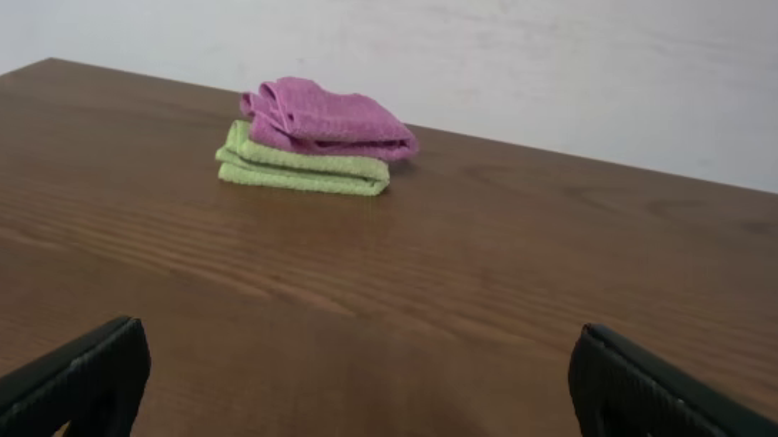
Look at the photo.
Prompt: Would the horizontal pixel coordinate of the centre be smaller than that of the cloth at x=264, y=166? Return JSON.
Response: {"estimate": "no"}

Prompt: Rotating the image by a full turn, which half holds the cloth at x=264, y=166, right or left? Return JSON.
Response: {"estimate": "left"}

